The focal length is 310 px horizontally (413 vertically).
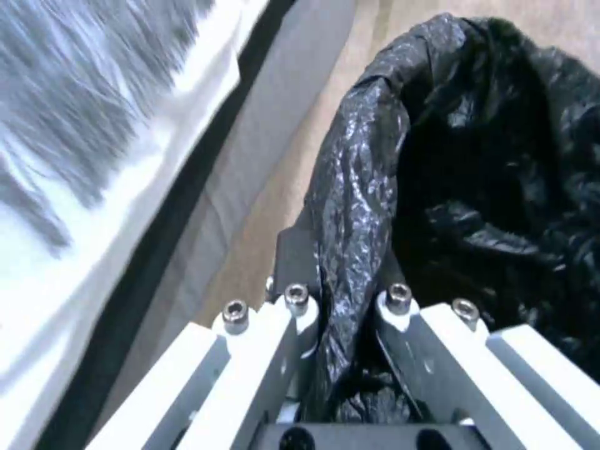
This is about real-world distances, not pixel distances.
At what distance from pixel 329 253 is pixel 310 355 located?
2.6 centimetres

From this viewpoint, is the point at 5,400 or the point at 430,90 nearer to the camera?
the point at 430,90

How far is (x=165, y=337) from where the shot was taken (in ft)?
1.675

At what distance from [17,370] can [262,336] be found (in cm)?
21.9

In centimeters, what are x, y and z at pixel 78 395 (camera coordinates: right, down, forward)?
(-22.5, 12.9, 30.3)

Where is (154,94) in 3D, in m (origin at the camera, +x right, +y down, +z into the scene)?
(-0.133, -0.090, 0.276)

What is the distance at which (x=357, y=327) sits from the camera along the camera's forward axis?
0.091 m

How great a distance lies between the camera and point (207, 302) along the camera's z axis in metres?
0.588

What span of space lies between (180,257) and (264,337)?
1.548ft

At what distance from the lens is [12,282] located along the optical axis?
0.608 ft

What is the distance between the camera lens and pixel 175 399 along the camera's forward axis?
0.065 meters

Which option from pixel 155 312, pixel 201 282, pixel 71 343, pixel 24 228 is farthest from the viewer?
pixel 201 282

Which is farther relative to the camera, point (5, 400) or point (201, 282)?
point (201, 282)

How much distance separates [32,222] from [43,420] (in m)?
0.123

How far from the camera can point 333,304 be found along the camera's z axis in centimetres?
9.5

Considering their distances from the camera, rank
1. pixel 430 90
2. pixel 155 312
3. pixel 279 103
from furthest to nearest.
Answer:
pixel 279 103, pixel 155 312, pixel 430 90

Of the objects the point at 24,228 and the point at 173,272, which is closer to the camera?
the point at 24,228

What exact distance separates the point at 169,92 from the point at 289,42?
45.6 centimetres

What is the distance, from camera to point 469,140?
0.165m

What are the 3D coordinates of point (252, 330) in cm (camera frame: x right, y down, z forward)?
(-1.3, 2.2, 8.4)

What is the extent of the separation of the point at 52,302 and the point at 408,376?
0.240 metres

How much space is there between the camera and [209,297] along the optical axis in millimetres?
592

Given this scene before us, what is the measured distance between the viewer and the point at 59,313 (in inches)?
8.61
